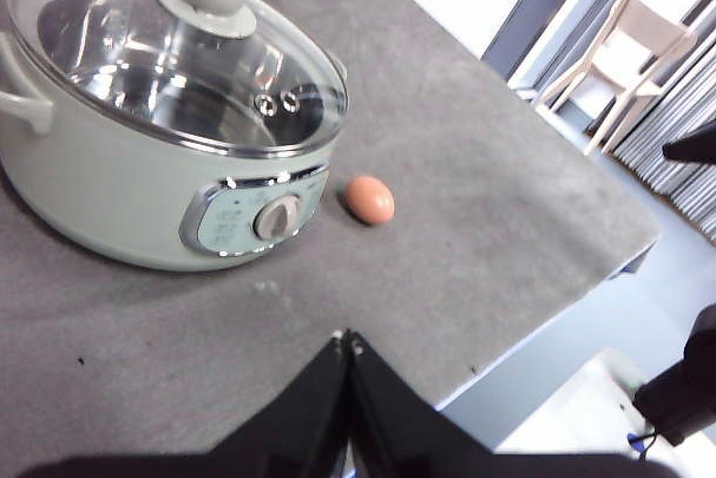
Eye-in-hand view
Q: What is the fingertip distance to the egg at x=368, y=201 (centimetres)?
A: 42.2 centimeters
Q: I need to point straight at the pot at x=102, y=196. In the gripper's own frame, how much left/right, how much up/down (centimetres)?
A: left by 15.5 centimeters, down by 2.1 centimeters
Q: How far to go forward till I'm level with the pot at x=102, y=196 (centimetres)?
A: 21.5 centimeters
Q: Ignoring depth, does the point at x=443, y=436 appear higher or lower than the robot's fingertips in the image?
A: lower
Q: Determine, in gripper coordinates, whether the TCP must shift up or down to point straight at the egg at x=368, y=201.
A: down
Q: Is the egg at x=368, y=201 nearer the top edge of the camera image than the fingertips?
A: yes
